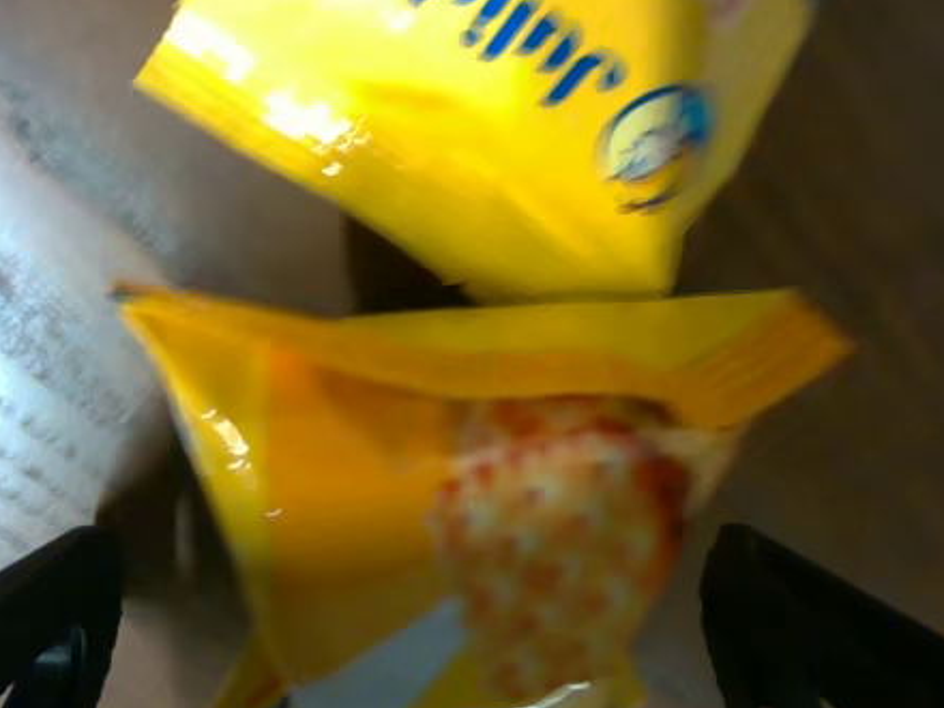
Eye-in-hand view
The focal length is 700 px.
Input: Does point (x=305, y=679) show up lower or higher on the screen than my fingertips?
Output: lower
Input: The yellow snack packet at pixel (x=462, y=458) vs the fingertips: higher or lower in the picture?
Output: higher
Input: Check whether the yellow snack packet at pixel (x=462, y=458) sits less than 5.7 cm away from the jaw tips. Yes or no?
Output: yes
